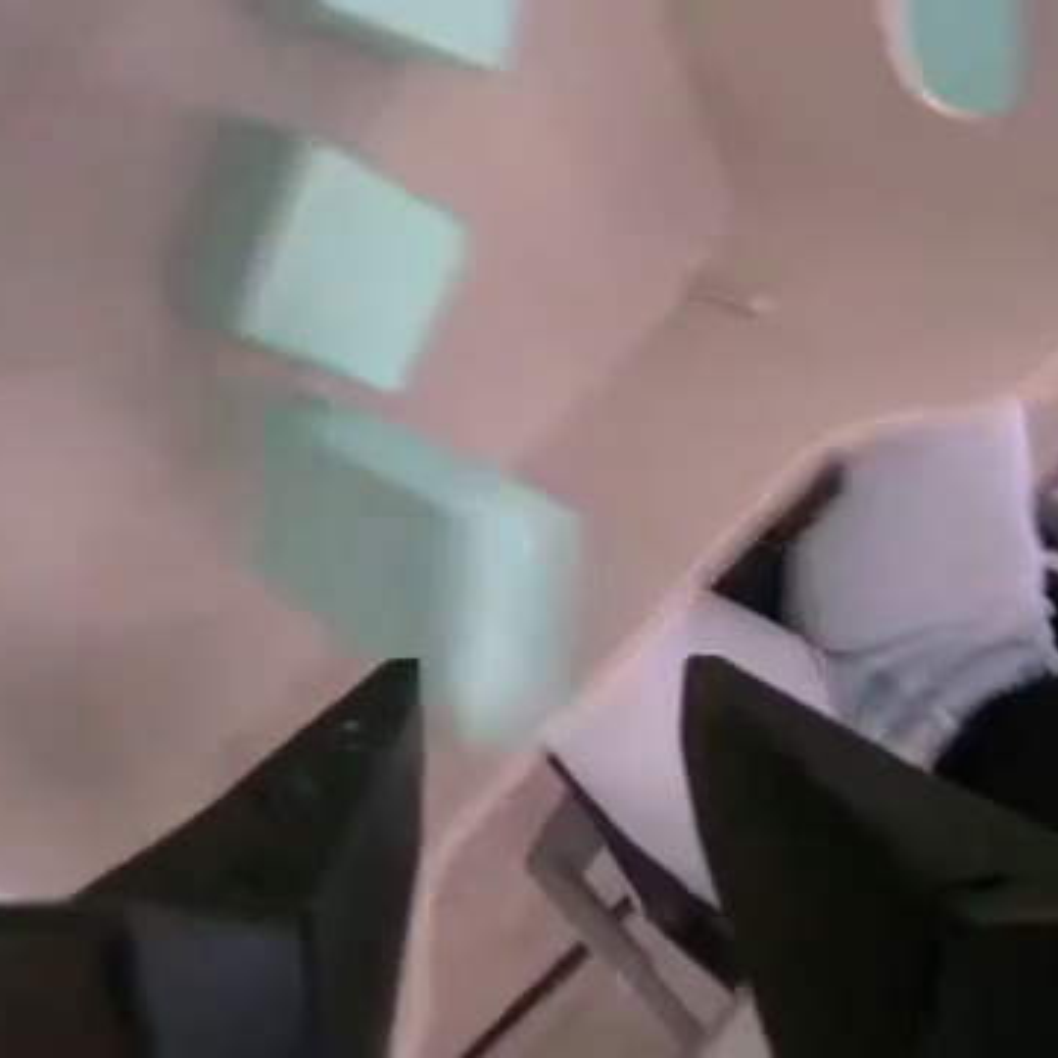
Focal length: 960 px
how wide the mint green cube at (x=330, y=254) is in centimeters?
4.5 centimeters.
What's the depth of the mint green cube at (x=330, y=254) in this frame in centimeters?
15.2 centimeters.
